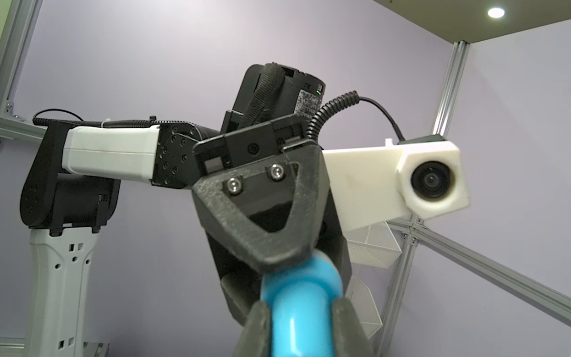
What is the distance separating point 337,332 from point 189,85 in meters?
0.68

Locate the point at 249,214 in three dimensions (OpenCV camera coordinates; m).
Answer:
(-0.016, 0.014, 0.142)

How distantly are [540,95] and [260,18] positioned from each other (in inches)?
26.07

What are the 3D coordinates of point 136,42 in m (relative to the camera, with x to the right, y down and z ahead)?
(-0.312, -0.267, 0.632)

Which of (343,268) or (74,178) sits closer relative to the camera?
(343,268)

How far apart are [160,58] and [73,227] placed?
384 millimetres

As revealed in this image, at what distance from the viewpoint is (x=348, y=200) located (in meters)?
0.18

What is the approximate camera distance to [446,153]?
15.9 centimetres

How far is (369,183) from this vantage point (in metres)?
0.18

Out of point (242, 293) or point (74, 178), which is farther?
point (74, 178)

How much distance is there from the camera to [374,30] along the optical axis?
2.593ft

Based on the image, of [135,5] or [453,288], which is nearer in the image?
[135,5]

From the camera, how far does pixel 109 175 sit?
0.36 metres

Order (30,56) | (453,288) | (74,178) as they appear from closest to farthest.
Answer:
1. (74,178)
2. (30,56)
3. (453,288)

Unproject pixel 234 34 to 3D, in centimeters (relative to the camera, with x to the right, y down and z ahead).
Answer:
(-11.7, -31.2, 68.9)

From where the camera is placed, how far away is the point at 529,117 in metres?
0.67

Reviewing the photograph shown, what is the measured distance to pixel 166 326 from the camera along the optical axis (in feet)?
2.51

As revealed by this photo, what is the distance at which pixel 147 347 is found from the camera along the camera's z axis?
760 mm

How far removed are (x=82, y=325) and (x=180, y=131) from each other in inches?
11.81

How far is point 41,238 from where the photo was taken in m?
0.39

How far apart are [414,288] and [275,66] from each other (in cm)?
86.8

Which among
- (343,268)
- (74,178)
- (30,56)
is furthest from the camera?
(30,56)

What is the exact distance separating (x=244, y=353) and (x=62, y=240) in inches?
16.45
